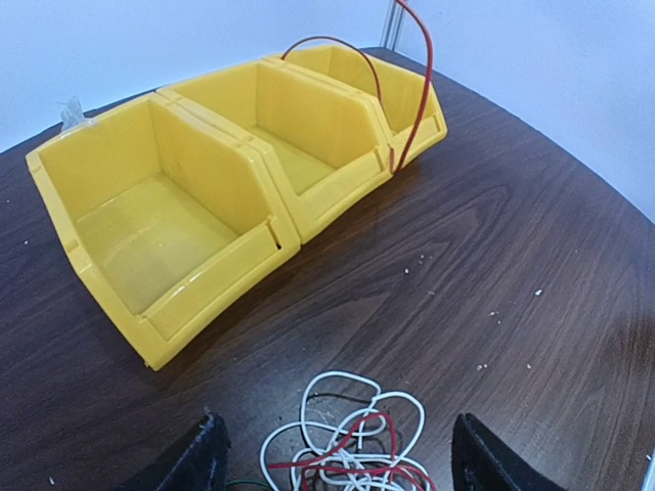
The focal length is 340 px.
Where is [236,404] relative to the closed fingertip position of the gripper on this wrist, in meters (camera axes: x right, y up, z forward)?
(-0.057, -0.030, 0.083)

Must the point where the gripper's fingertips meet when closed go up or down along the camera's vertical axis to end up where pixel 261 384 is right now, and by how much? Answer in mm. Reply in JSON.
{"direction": "down", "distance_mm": 21}

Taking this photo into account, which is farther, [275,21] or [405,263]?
[275,21]

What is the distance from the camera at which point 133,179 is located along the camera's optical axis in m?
0.259

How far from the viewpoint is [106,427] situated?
0.492 ft

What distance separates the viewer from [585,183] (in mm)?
421

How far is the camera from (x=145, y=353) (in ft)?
0.488

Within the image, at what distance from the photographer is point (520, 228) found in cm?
31.7

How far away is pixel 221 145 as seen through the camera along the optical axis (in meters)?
0.200

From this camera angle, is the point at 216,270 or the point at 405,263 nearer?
the point at 216,270

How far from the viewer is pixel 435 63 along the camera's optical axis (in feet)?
2.028

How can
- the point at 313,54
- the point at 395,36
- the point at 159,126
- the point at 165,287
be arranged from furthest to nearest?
1. the point at 395,36
2. the point at 313,54
3. the point at 159,126
4. the point at 165,287

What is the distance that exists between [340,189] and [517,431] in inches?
8.20

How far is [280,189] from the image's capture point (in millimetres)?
206

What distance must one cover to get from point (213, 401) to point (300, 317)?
0.077m

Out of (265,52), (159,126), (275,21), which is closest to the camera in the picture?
(159,126)

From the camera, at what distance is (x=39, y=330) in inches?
6.84

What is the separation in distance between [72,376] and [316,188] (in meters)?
0.206

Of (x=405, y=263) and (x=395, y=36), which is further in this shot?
(x=395, y=36)

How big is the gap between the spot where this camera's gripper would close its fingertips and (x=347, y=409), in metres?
0.098

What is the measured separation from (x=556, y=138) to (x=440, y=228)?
1.306ft

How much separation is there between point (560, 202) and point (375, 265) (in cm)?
28.6

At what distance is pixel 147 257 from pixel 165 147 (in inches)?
3.67

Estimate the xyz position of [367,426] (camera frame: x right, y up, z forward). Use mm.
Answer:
(18, -96, 179)

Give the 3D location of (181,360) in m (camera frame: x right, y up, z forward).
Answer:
(-0.092, -0.062, 0.186)

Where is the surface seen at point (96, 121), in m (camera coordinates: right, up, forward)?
(-0.177, 0.100, 0.200)

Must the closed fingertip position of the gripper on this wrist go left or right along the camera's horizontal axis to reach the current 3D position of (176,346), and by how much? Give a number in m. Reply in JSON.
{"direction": "left", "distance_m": 0.084}
